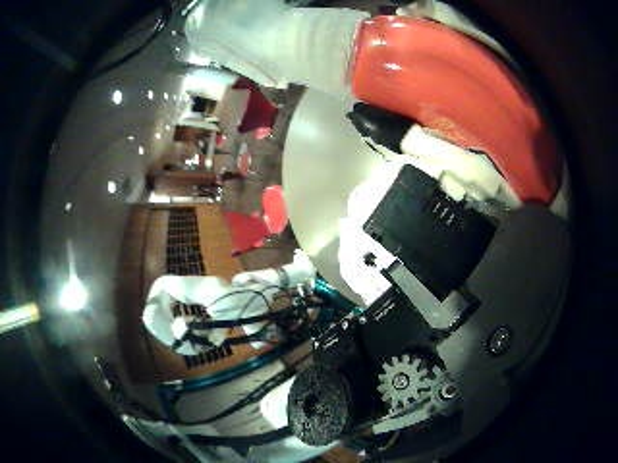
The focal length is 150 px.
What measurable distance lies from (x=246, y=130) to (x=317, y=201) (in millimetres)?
1283

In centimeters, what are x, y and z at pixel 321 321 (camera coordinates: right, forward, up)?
(7.6, 70.5, -50.0)

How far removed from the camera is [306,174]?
54.5cm

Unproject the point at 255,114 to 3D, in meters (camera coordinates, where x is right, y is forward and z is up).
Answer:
(-0.504, 1.167, 1.112)

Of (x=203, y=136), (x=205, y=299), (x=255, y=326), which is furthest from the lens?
(x=203, y=136)

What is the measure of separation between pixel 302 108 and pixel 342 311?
880 mm

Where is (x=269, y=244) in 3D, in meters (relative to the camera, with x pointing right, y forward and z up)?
(-0.582, 2.215, -0.247)

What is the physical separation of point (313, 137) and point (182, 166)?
252.65 inches

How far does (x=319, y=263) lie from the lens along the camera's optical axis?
1.682 feet

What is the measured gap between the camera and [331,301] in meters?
0.57

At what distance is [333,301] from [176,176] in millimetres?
5622

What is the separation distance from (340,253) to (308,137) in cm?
45.6

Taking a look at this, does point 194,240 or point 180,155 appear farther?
point 180,155

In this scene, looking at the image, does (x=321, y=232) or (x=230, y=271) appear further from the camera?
(x=230, y=271)

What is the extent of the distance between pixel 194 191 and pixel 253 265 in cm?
369.1

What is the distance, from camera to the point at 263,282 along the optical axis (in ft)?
1.59

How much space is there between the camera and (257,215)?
1531 mm

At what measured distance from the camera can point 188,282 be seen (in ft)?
1.09

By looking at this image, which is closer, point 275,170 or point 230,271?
point 275,170

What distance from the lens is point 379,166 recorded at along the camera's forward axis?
1.132 ft

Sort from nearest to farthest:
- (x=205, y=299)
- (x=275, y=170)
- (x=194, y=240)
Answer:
(x=205, y=299) → (x=275, y=170) → (x=194, y=240)

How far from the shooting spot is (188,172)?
393.9 centimetres

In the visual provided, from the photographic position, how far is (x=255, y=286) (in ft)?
1.47
